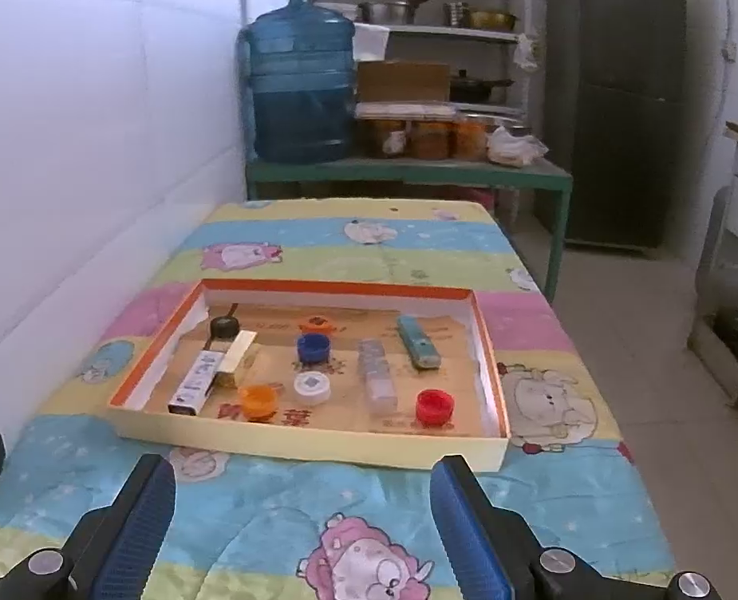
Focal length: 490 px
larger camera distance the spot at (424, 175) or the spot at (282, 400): The spot at (424, 175).
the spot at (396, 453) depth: 32.9 centimeters.
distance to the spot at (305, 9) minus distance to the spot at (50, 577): 96.9 centimeters.
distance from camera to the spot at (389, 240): 73.0 centimeters.
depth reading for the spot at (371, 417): 38.3 centimeters.
